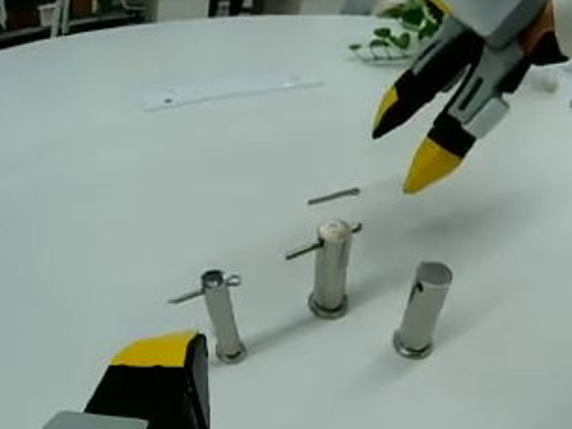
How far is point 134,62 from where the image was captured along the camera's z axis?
0.671 meters

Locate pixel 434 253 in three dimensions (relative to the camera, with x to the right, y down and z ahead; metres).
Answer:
(0.117, 0.033, 0.302)

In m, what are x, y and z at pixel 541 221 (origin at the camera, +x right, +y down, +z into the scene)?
(0.249, 0.013, 0.334)

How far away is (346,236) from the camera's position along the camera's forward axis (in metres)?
0.220

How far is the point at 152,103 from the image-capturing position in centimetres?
51.6

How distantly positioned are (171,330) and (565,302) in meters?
0.287

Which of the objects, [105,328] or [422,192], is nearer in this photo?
[105,328]

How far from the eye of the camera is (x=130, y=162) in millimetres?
396

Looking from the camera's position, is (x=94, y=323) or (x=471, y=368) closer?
(x=471, y=368)

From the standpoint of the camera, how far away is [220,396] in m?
0.206

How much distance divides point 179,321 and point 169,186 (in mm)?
155

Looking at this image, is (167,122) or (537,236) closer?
(537,236)

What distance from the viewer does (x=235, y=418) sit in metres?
0.196

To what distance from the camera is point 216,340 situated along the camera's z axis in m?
0.218

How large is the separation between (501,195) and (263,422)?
0.329 meters

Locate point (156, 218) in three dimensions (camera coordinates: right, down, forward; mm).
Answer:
(-112, 5, 328)

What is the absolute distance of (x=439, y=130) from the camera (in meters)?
0.261

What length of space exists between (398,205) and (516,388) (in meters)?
0.200

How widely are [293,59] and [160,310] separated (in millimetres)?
600

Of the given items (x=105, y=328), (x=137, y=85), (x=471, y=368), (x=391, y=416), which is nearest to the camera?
(x=391, y=416)

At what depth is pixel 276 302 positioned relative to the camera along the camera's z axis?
26.3 cm

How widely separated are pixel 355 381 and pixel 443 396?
5.2cm

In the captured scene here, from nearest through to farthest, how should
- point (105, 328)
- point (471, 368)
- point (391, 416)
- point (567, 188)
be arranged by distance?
point (391, 416) → point (471, 368) → point (105, 328) → point (567, 188)
